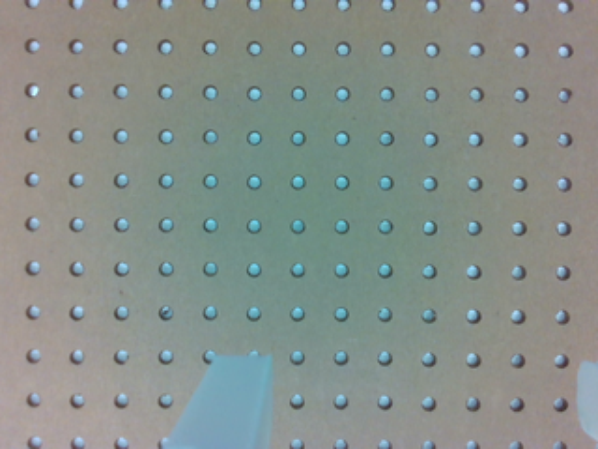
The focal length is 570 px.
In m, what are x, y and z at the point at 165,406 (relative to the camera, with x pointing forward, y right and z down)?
(0.332, -0.078, 0.106)

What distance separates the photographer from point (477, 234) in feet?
1.079

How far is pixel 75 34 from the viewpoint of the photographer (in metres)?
0.326

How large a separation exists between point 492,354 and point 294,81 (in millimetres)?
193

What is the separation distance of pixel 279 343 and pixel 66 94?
186 millimetres

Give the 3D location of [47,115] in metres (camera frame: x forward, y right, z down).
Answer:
(0.327, -0.143, -0.061)

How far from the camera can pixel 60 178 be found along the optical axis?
1.076ft

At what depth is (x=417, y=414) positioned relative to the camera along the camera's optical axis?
331 mm

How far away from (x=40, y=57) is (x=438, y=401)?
29.9 centimetres

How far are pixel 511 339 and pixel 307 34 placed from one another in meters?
0.209

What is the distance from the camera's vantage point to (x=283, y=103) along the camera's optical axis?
1.072 ft

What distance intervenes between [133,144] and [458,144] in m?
0.185

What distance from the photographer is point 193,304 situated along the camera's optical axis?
33.0cm

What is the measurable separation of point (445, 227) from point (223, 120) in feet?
0.462

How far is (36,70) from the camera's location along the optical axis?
1.071 ft

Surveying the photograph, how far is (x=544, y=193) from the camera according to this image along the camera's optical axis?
1.077 ft

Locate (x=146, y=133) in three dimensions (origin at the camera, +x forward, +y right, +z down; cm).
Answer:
(32.7, -8.7, -5.1)

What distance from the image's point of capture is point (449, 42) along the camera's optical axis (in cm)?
32.6
